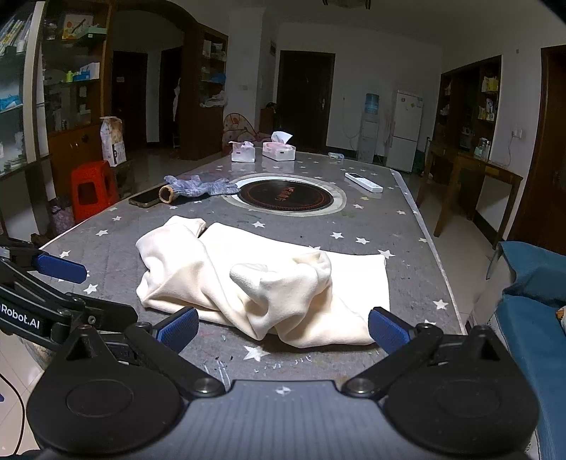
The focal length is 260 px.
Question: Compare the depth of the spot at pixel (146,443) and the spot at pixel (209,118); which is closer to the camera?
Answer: spot at pixel (146,443)

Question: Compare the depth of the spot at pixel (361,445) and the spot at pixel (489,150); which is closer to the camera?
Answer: spot at pixel (361,445)

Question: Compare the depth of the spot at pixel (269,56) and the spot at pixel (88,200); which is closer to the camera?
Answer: spot at pixel (88,200)

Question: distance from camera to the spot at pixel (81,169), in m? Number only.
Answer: 1.53

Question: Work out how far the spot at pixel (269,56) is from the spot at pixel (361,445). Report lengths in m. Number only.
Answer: 5.09

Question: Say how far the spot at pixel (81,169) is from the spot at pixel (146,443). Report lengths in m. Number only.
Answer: 2.22

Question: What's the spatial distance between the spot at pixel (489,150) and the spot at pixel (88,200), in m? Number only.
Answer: 3.75

